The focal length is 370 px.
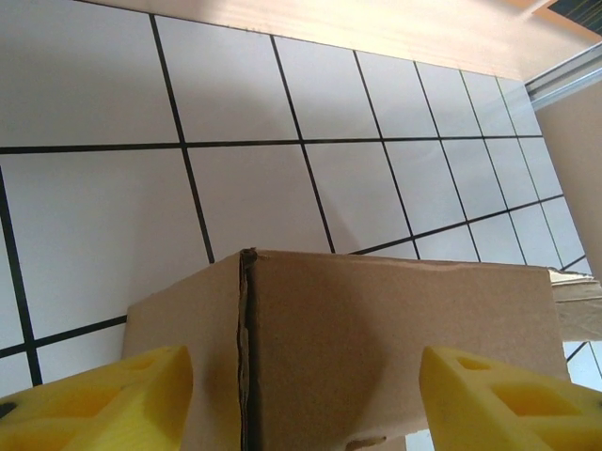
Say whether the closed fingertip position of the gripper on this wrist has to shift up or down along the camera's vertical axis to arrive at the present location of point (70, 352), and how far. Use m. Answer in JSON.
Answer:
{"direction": "down", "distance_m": 0.029}

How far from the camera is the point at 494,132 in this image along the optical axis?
50.4cm

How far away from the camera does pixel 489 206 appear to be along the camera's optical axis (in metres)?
0.45

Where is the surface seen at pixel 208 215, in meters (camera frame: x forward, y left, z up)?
(0.244, 0.060, 0.008)

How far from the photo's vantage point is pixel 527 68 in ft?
1.82

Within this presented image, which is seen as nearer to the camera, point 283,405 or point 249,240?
point 283,405

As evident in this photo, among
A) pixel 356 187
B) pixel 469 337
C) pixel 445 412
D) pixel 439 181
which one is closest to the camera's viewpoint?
pixel 445 412

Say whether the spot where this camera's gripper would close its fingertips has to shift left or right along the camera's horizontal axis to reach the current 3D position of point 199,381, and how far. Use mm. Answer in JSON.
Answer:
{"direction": "left", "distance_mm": 30}

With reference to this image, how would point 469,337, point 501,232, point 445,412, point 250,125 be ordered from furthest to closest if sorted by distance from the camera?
point 501,232, point 250,125, point 469,337, point 445,412

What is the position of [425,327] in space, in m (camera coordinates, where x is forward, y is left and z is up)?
(0.114, -0.039, -0.031)

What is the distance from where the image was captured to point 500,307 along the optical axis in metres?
0.14

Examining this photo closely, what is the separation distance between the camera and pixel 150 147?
0.23 metres

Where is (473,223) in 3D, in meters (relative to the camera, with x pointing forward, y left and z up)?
(0.420, -0.198, 0.005)

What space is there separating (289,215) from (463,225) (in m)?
0.23

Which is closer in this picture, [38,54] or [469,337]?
[469,337]

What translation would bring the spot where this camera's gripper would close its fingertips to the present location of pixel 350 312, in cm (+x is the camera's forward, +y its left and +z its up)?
(0.5, -1.2, 1.2)

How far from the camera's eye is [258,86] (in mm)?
294

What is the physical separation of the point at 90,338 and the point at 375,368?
16.0cm

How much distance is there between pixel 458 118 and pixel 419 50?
0.10 meters

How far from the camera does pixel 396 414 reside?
9.9 cm

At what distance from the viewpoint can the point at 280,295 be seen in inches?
3.51

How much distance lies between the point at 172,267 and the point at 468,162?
373mm

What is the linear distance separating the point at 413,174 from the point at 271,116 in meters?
0.17

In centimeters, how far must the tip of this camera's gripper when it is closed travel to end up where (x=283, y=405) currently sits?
1.2

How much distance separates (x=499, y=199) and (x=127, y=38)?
1.433 ft

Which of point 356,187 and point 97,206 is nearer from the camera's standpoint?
point 97,206

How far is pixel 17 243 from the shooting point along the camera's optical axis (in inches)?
7.25
